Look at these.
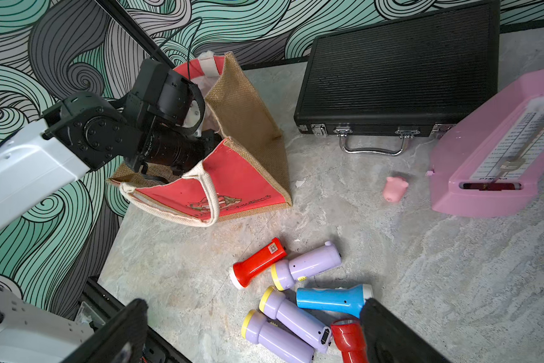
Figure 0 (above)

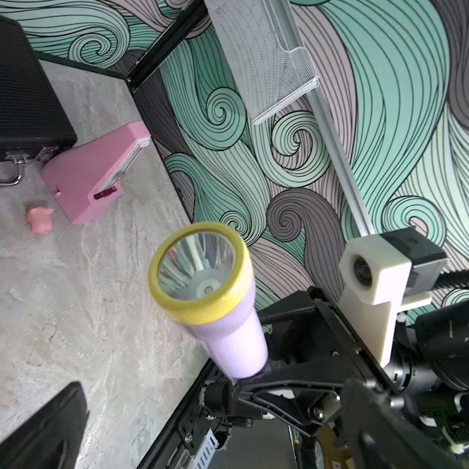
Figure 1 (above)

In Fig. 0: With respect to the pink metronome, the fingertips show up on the left side of the frame.
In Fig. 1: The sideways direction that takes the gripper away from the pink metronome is right.
